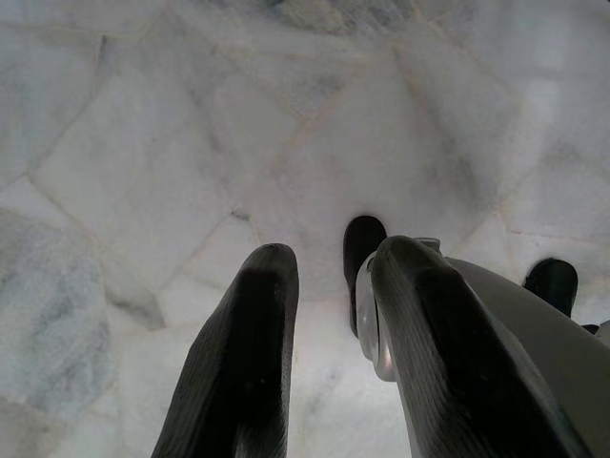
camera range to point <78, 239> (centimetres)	69
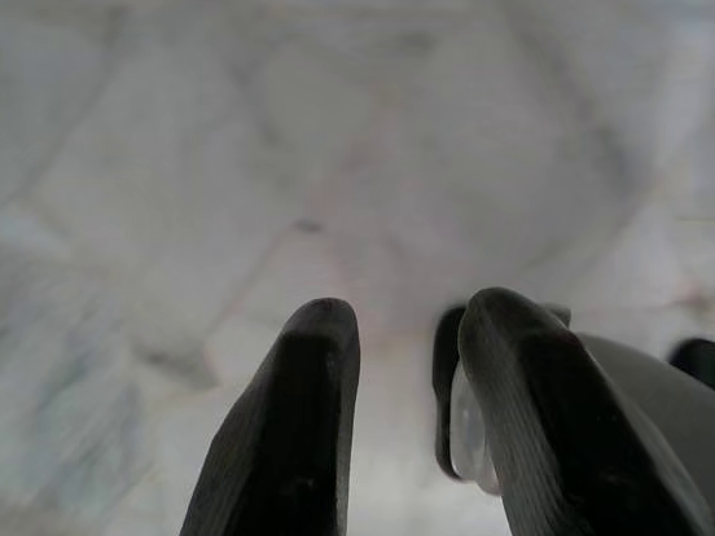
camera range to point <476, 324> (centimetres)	9
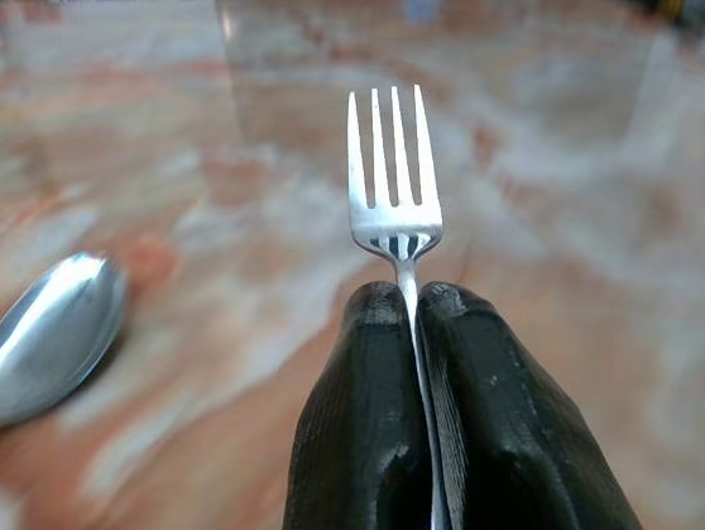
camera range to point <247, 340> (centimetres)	18
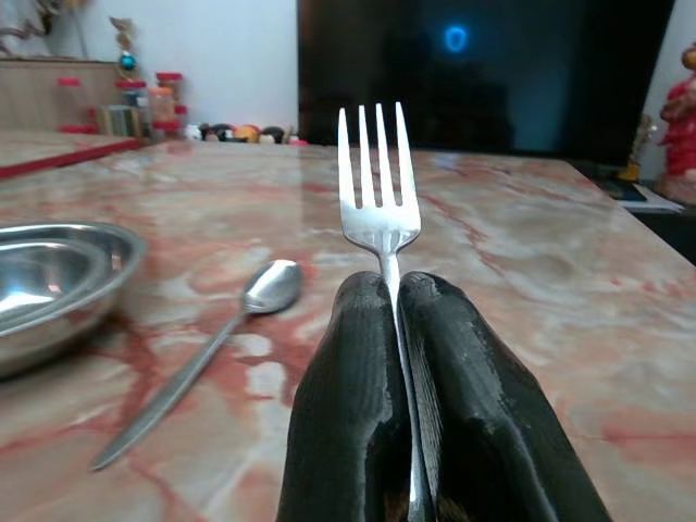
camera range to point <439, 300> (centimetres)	8
